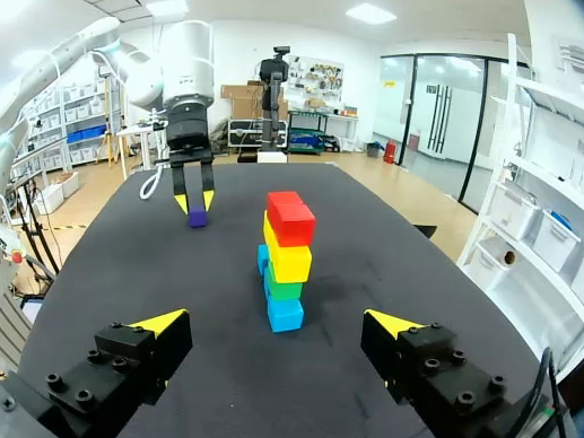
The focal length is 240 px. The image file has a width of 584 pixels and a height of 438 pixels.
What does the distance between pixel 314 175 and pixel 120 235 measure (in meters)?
0.529

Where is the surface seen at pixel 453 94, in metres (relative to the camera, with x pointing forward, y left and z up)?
(2.786, -2.586, 2.030)

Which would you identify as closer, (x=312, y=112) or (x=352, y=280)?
(x=352, y=280)

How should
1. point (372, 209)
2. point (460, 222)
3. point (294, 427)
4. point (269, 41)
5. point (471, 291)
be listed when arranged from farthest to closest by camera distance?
point (269, 41) > point (460, 222) > point (372, 209) > point (471, 291) > point (294, 427)

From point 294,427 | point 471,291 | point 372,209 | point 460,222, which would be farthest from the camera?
point 460,222

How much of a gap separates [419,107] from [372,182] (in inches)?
78.83

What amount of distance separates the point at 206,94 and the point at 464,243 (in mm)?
2618

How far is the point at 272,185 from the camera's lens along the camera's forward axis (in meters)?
0.587

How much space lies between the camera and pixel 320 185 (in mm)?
618

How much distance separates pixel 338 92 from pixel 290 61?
1.148m

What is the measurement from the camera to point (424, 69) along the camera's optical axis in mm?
3191

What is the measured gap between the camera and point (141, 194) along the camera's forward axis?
48.3 centimetres

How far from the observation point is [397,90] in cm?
398.7

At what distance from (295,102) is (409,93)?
223.1 centimetres

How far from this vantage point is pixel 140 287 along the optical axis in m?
0.255

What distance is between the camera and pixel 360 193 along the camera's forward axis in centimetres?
60.3

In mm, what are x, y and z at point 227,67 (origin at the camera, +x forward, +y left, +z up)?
(3500, 1108, 2708)

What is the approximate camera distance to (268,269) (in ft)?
0.840

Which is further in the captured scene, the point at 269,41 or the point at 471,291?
the point at 269,41

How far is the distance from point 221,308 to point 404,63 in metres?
5.128

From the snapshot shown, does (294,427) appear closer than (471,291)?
Yes

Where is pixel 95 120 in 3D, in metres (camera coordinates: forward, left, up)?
(2.983, 3.564, 1.884)

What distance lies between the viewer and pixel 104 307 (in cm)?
21.1
